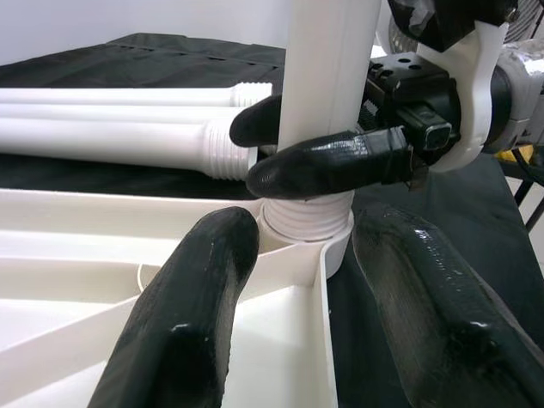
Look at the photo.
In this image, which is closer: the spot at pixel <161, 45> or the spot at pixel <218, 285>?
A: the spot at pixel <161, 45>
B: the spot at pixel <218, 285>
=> B
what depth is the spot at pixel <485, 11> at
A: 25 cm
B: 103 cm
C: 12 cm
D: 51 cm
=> C
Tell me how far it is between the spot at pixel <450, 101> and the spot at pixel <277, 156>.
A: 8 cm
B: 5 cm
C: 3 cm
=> A
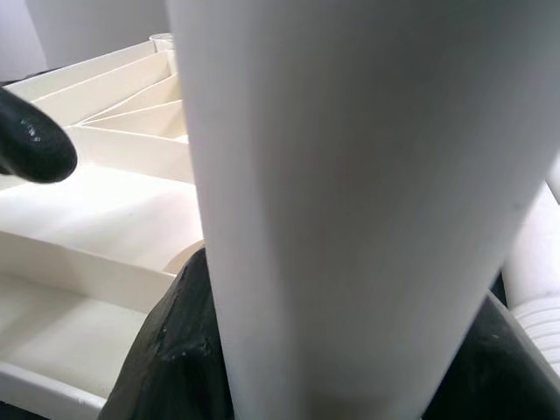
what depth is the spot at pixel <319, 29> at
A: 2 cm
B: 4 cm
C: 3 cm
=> B
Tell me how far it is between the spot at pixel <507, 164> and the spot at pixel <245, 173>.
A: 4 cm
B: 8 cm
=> A
